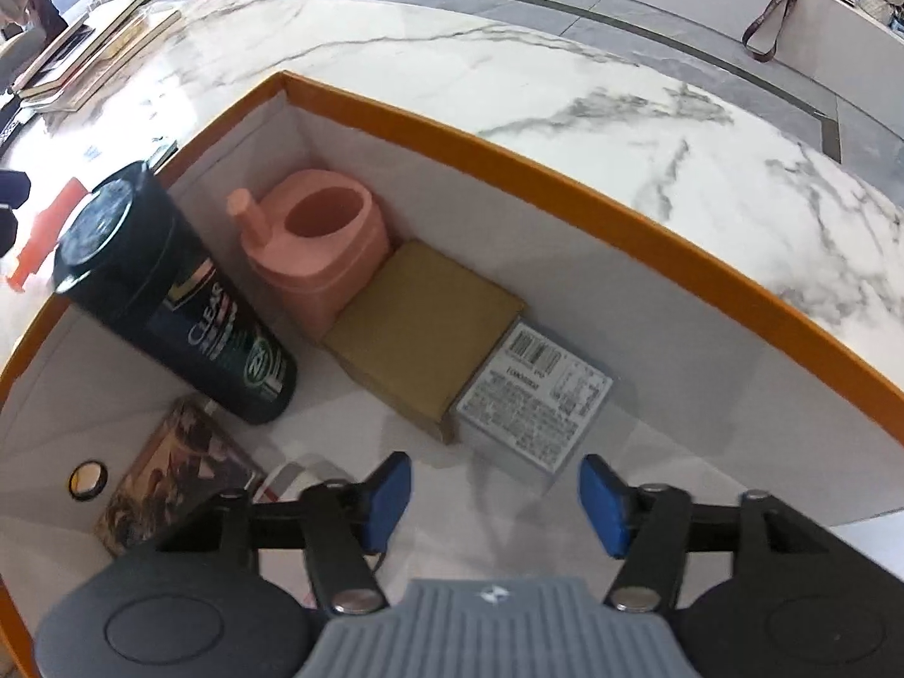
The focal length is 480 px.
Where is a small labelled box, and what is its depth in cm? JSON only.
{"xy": [538, 406], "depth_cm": 16.4}
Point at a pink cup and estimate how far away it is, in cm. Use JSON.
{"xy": [317, 243], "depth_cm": 16.2}
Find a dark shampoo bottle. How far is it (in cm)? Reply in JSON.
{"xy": [183, 310], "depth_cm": 12.2}
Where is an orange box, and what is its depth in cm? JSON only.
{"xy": [636, 230], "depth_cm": 11.7}
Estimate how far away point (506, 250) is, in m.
0.159
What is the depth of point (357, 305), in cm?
18.1
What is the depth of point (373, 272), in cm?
18.5
